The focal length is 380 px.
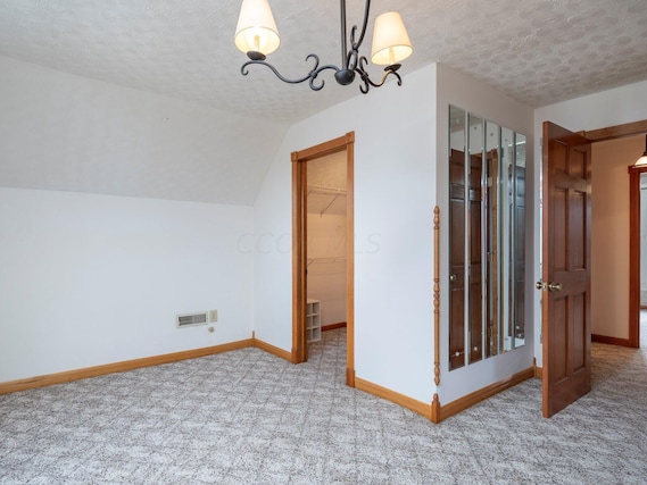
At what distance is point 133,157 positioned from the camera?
324cm

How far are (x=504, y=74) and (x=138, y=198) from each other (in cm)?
325

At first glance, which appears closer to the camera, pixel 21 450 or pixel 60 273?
pixel 21 450

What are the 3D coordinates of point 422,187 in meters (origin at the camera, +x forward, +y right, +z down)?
(2.61, 0.67, -0.37)

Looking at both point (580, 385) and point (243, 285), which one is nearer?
point (580, 385)

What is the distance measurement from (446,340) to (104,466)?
2.15 meters

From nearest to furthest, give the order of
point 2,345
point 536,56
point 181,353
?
1. point 536,56
2. point 2,345
3. point 181,353

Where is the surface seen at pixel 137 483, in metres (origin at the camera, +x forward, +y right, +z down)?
(1.84, -0.92, 1.19)

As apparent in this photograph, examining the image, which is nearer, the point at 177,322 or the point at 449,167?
the point at 449,167

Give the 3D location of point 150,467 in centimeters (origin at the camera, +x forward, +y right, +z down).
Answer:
(197, -91, 119)

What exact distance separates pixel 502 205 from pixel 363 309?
1364 mm

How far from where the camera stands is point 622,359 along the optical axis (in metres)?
3.94

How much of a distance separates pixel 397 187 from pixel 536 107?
5.39ft

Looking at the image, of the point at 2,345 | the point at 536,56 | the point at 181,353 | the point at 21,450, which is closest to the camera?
the point at 21,450

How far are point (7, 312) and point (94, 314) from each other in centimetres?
62

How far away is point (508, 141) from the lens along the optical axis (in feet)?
10.2

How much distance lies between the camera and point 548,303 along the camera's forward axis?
2.61 m

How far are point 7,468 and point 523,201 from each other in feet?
12.8

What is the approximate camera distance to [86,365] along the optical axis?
3.26 m

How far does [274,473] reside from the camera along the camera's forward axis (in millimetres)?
1942

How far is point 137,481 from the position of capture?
185 centimetres

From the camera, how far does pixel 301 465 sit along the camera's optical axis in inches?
79.2

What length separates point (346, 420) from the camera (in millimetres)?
2504
